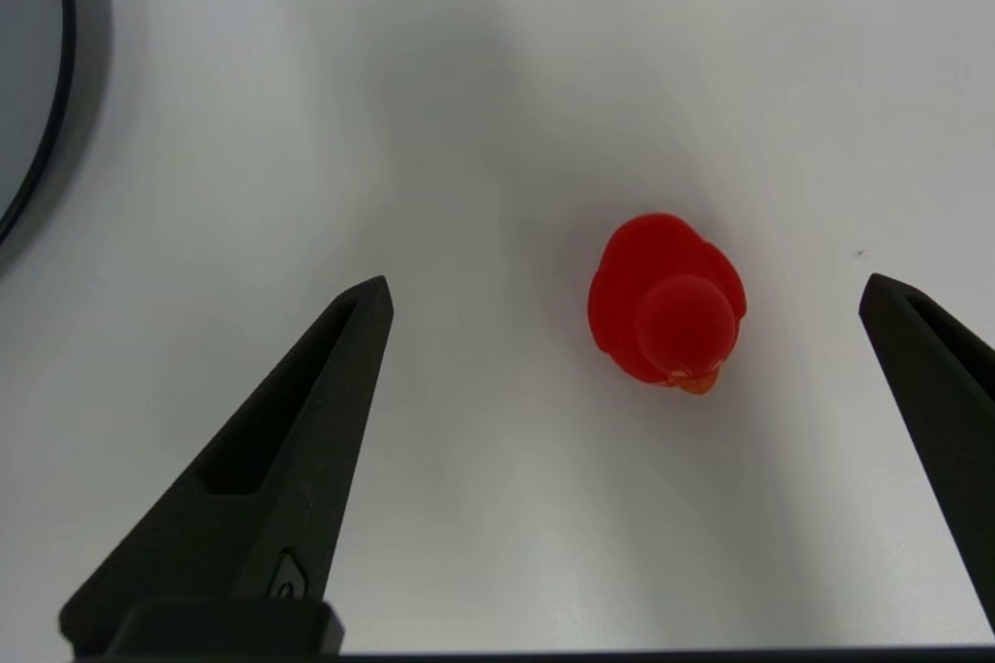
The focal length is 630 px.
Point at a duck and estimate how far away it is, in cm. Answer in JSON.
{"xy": [668, 302], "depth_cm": 16.9}
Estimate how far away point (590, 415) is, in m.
0.198
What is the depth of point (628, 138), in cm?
21.2
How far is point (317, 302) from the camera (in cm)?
20.3
